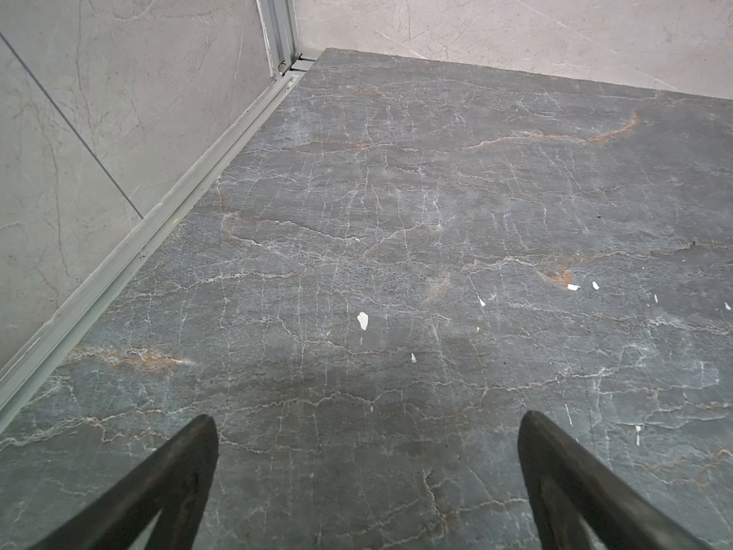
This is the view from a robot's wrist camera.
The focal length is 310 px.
### Find the distance between the spot at pixel column 564, row 449 and the camera.
[A] 79 mm [B] 180 mm [C] 119 mm [D] 52 mm
A

### What's the depth to the spot at pixel column 310, row 297?
[A] 187 mm [B] 484 mm [C] 301 mm [D] 116 mm
A

### The spot at pixel column 134, row 130 — depth?
[A] 262 mm [B] 124 mm
A

### Checking: how far is the spot at pixel column 183, row 399 from my camera right now?
[A] 75 mm [B] 674 mm [C] 325 mm [D] 156 mm
D

